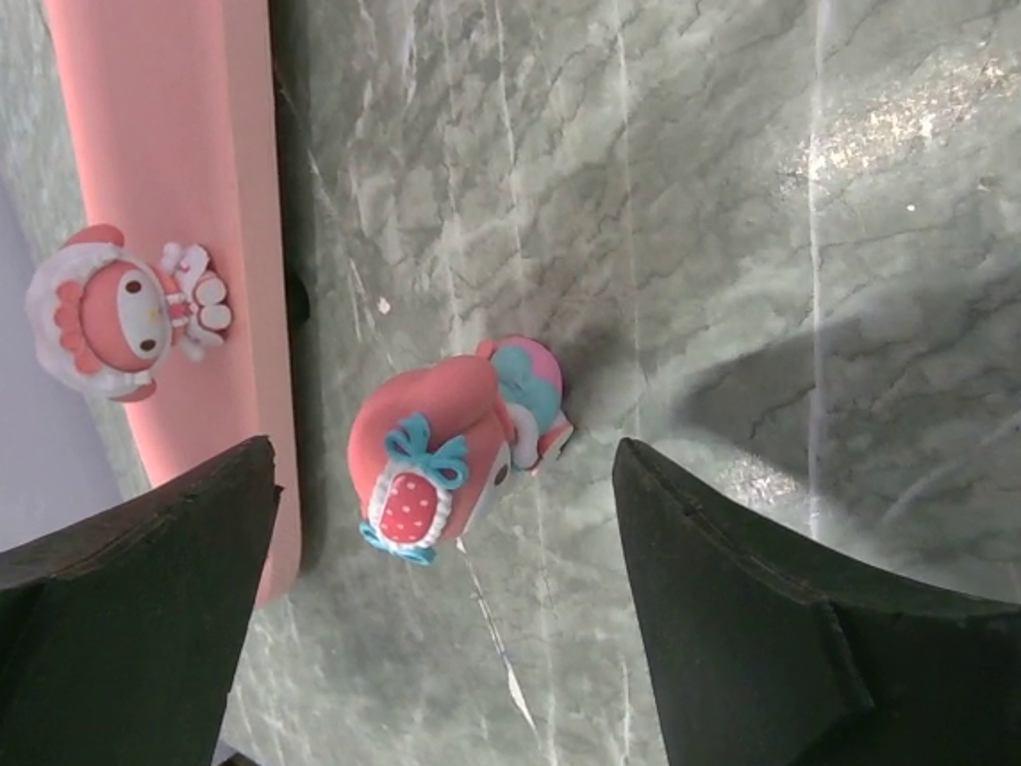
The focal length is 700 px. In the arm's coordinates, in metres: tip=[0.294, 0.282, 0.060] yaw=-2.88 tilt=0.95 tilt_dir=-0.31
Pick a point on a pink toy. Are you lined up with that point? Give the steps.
Pink toy: at (107, 311)
Spot straight below the gripper: (443, 458)
Error right in the image ≈ -0.135 m
Error up in the image ≈ 0.004 m
Image right, in the arm's axes = (cos(yaw), sin(yaw)) = (cos(-2.88), sin(-2.88)) = (-0.966, -0.259)
Image up, in the arm's axes = (-sin(yaw), cos(yaw)) = (0.259, -0.966)
Move = error right × image right + error up × image up = -0.135 × (-0.966, -0.259) + 0.004 × (0.259, -0.966) = (0.131, 0.031) m
Target = tip + move = (0.294, 0.282) + (0.131, 0.031) = (0.425, 0.313) m
Distance to move = √(0.131² + 0.031²) = 0.135 m
Lined up (within 0.02 m)? 0.135 ≥ 0.02, so no
